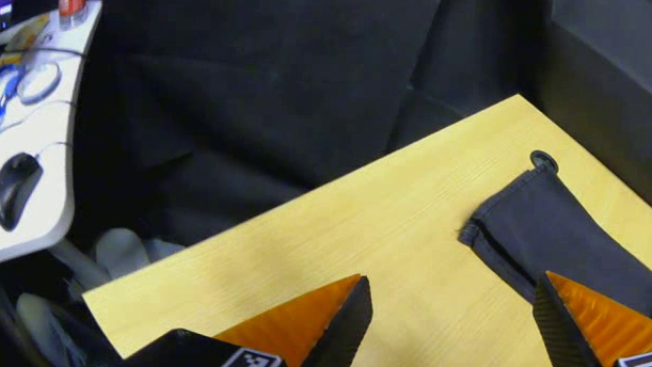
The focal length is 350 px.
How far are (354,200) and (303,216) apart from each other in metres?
0.065

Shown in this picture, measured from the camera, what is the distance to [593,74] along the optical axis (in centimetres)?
44.1

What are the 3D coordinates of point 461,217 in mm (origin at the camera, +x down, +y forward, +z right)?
(50, 397, 165)

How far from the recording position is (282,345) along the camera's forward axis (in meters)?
0.106

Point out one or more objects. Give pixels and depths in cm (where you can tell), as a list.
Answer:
- white side desk (50, 184)
- jeans (552, 237): 39.0 cm

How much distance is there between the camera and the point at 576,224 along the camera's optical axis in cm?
40.3

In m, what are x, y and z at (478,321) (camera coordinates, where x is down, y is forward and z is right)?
(0.173, 0.312, 0.146)

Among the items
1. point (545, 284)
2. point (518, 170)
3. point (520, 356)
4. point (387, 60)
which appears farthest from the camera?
point (387, 60)

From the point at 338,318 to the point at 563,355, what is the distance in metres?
0.084

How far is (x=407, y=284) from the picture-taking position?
338mm

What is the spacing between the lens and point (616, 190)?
0.468 m

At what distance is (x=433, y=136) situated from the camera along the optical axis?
0.481m

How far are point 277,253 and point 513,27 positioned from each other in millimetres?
640

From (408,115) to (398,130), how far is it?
51mm

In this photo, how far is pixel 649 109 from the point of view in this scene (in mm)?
377

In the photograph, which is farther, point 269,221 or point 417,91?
point 417,91

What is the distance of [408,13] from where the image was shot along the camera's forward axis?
23.57 inches

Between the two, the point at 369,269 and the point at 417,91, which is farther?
the point at 417,91
